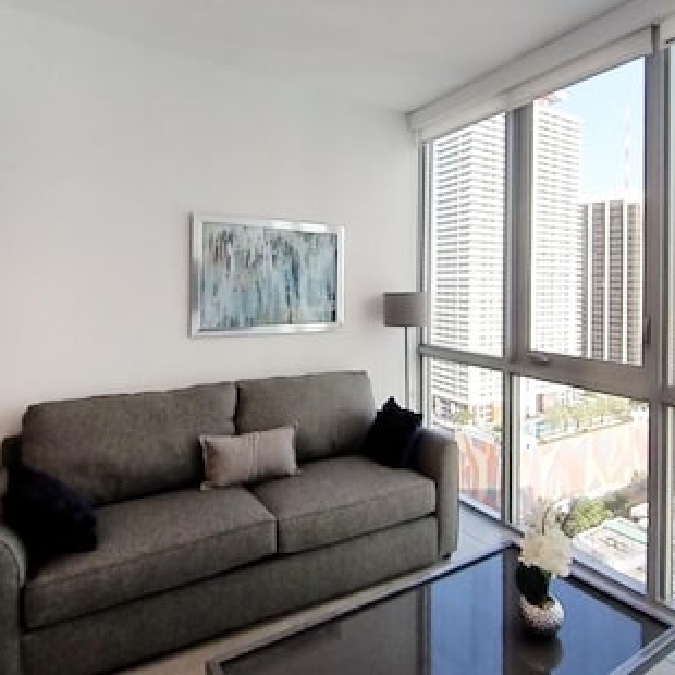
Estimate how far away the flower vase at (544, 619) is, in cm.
166.5
